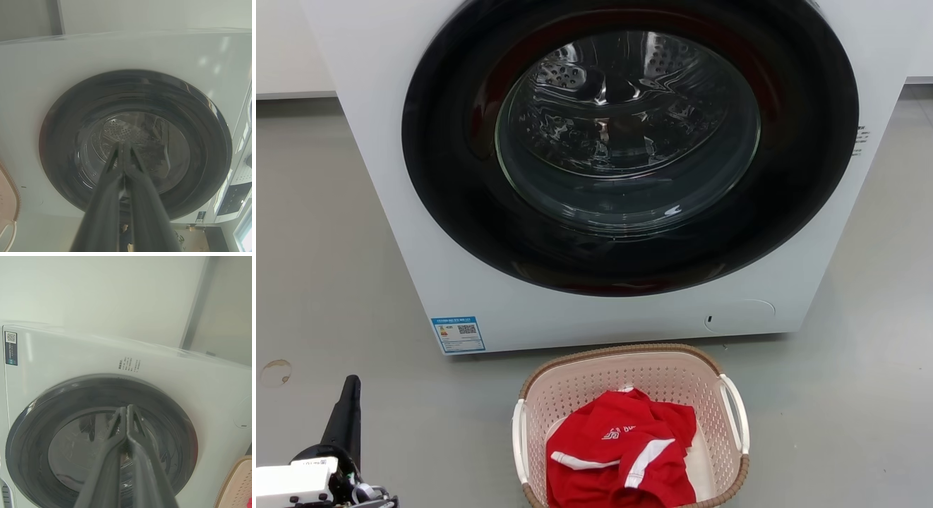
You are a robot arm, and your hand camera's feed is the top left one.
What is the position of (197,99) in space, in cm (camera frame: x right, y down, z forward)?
(14.1, -5.3, 34.2)

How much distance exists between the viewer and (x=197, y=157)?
424 mm

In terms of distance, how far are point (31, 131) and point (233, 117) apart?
0.50 meters

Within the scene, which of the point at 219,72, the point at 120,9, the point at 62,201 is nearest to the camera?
the point at 219,72

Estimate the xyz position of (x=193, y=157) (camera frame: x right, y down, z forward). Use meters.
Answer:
(0.170, 0.080, 0.431)

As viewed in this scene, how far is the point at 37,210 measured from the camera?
2.159 ft

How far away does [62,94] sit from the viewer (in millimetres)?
372

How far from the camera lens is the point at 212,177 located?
1.402ft

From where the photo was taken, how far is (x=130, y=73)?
1.096 feet

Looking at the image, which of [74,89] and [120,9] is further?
[120,9]

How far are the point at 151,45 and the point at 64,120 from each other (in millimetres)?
244

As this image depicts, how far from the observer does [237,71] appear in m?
0.34

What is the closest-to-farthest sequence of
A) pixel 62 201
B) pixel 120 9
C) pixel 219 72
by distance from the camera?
pixel 219 72, pixel 62 201, pixel 120 9

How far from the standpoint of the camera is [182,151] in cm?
44.4

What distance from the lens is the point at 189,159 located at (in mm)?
442

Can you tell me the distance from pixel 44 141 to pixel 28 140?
3.48 inches

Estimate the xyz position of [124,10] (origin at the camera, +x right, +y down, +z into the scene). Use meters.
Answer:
(-0.006, -0.605, 0.911)

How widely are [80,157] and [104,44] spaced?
0.949 feet

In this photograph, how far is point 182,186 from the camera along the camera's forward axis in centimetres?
47.7

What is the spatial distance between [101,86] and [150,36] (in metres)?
0.13

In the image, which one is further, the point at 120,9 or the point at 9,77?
the point at 120,9

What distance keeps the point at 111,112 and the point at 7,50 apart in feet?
0.84

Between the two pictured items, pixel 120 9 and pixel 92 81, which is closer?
pixel 92 81
